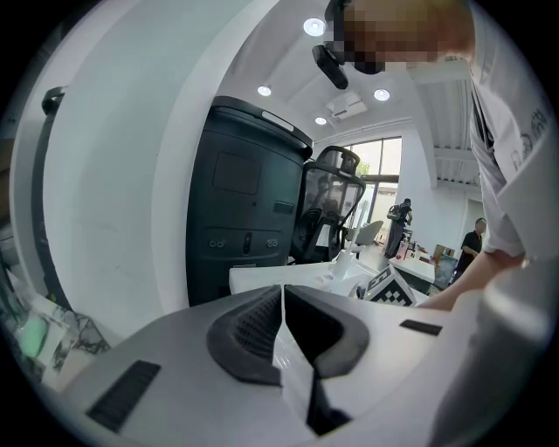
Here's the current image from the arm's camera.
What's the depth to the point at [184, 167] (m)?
0.212 m
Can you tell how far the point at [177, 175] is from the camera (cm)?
18.0 cm
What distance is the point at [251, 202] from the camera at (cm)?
46.5 cm
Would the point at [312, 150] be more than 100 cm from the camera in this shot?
no
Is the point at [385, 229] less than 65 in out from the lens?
no
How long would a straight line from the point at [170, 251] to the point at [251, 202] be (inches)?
12.4 in
